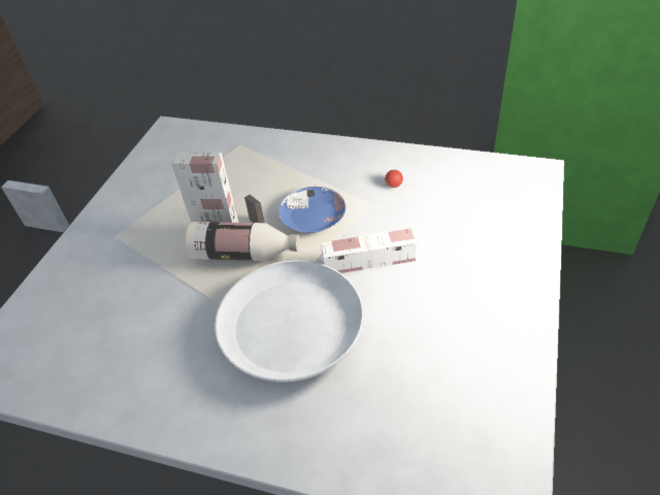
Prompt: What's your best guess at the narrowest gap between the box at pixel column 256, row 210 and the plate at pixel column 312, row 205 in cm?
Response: 2.8

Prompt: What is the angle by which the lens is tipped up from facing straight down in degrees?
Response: 44

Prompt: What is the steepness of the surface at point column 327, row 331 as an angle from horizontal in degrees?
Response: 0

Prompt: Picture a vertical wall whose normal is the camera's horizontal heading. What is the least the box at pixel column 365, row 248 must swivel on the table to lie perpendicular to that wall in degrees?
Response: 86

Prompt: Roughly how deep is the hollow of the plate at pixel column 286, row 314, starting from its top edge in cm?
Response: 2.4

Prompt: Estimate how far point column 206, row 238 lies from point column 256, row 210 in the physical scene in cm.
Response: 11.4

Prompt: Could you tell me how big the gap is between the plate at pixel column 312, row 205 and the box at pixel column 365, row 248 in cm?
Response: 5.8

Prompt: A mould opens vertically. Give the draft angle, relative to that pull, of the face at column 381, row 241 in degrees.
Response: 90

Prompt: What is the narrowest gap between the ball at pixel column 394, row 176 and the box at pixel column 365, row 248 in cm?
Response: 15.5

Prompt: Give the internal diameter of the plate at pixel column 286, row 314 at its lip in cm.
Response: 23.3

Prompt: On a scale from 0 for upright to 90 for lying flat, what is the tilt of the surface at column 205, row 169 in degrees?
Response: 1

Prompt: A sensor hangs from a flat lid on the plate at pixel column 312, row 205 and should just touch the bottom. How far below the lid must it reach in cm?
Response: 1.5

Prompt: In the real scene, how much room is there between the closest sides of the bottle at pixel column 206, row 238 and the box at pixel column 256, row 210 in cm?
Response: 3.4

